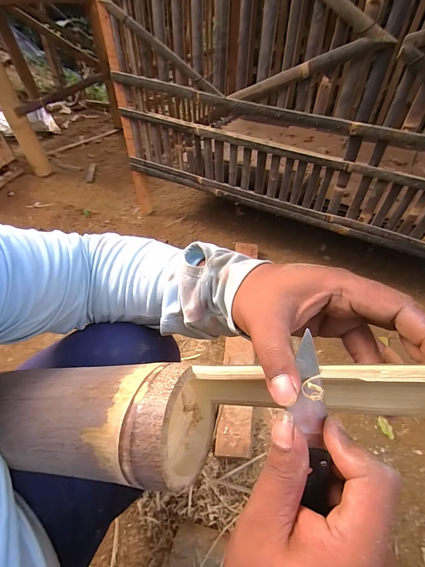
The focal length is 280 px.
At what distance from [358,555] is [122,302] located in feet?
0.859

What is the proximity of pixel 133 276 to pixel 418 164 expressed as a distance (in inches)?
54.76

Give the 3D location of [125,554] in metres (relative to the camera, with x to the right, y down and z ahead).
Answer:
(-0.178, 0.561, 0.556)

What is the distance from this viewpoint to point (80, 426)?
18.5 cm

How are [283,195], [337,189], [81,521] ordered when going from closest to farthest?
[81,521] → [337,189] → [283,195]

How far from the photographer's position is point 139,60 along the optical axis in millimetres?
874

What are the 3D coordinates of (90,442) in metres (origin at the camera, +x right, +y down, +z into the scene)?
(-0.078, 0.103, 0.179)

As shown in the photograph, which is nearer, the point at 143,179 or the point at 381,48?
the point at 381,48

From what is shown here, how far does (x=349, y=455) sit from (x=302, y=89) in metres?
0.820

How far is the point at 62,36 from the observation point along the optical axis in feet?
5.712

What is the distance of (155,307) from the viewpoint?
0.286 metres

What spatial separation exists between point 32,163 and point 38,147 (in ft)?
0.287

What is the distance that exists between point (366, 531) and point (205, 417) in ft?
0.425

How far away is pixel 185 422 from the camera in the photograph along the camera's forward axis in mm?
226

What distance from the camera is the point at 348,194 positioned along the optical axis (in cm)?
99.9

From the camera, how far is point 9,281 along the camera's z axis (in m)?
0.230

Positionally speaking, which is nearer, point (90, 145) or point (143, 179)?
point (143, 179)

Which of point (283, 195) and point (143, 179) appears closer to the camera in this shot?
point (283, 195)

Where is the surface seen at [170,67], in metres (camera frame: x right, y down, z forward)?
(-0.117, -0.606, 0.835)

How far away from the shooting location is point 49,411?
0.202 metres

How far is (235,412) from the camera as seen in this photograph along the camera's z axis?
68.3cm

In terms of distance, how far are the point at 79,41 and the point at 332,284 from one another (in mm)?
2241

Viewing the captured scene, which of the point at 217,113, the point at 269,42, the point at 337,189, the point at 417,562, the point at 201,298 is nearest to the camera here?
the point at 201,298
